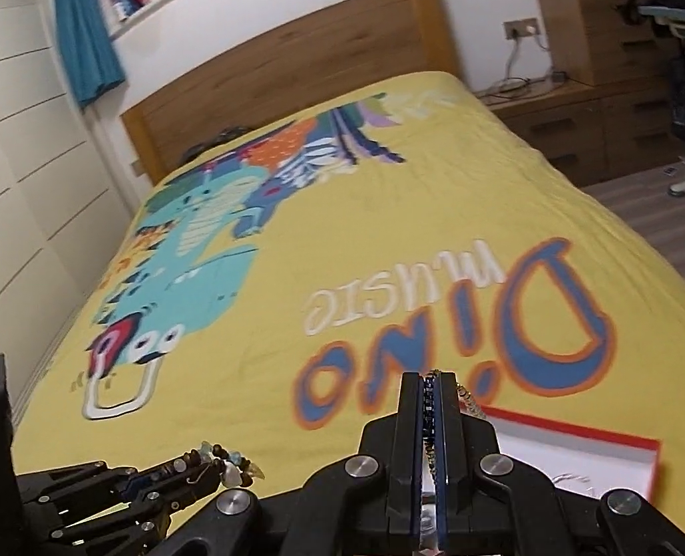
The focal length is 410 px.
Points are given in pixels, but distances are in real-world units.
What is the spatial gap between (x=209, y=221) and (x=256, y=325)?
660mm

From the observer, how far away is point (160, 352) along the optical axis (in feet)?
2.222

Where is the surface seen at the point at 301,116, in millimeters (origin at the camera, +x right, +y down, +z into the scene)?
(-174, -600, 1462)

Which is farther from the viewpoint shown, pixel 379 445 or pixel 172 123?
pixel 172 123

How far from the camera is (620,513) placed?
0.053 meters

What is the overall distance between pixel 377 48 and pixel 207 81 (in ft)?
2.530

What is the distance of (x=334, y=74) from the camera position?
5.264 feet

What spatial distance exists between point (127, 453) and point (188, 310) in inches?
12.62

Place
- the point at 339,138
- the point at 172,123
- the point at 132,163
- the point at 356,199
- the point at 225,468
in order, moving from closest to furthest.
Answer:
the point at 225,468 < the point at 356,199 < the point at 339,138 < the point at 172,123 < the point at 132,163

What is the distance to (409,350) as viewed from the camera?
0.441 m

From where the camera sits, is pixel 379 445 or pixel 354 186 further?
pixel 354 186

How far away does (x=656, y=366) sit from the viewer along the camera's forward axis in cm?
29.3

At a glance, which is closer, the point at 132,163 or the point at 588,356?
the point at 588,356

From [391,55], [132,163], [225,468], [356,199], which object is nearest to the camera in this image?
[225,468]

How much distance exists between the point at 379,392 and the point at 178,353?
390 millimetres

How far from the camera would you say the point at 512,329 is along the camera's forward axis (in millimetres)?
405

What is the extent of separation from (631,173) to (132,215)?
8.222 feet

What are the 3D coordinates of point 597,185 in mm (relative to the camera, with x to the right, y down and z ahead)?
(1029, -389, 1420)

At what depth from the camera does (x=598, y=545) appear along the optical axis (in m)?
0.053

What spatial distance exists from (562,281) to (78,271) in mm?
1878

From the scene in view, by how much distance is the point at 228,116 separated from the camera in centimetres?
173.1

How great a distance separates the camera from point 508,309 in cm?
43.0

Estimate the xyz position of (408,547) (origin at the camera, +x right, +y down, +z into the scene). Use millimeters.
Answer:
(10, 52, 66)
